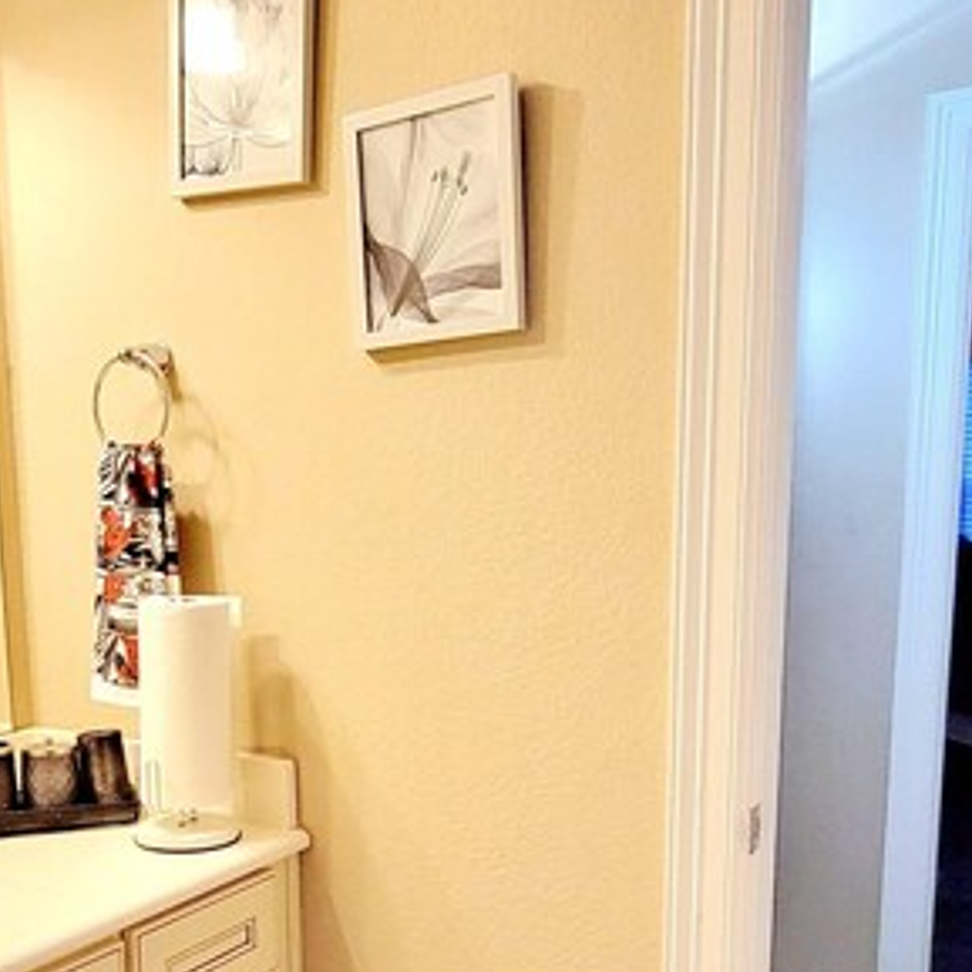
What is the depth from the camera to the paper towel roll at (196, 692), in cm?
137.6
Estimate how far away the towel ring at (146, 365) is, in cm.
152.1
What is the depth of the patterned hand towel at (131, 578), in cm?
149.6
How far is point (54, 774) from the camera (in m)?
1.514
